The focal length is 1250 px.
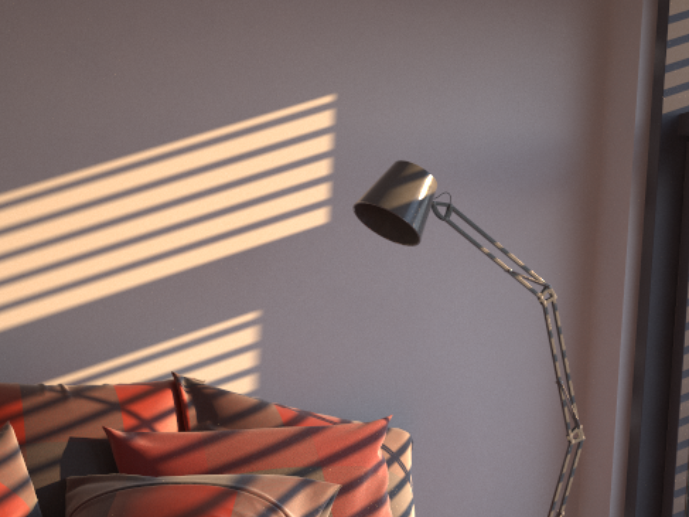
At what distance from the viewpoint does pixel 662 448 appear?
379 centimetres

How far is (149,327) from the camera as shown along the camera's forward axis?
3.56 m

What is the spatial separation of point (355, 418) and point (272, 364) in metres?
0.31

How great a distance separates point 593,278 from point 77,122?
5.45 ft

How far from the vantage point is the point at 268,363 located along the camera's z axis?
12.0 ft

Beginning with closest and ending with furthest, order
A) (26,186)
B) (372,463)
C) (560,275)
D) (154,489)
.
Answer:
(154,489)
(372,463)
(26,186)
(560,275)

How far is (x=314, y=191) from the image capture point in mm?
3740

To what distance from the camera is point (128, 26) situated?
3589mm

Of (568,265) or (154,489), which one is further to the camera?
(568,265)

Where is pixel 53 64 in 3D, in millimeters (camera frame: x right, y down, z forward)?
(-807, -532, 3518)

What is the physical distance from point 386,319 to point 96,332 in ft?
2.86

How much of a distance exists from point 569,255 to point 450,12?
0.83 m

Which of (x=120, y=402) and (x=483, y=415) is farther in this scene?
(x=483, y=415)

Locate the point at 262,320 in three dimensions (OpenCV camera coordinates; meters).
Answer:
(-0.24, 0.18, 3.67)

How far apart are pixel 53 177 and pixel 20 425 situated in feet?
2.50

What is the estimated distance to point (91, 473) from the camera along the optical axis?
3.05 meters

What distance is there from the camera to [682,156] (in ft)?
12.6

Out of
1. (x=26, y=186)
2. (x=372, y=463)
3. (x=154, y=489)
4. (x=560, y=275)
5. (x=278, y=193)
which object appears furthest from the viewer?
(x=560, y=275)

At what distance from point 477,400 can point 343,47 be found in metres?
1.13

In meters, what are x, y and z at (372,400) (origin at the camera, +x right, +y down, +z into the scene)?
(0.09, 0.43, 3.77)

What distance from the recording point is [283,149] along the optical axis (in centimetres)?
371

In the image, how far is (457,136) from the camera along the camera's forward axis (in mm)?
3890

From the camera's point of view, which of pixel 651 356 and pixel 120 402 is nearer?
pixel 120 402
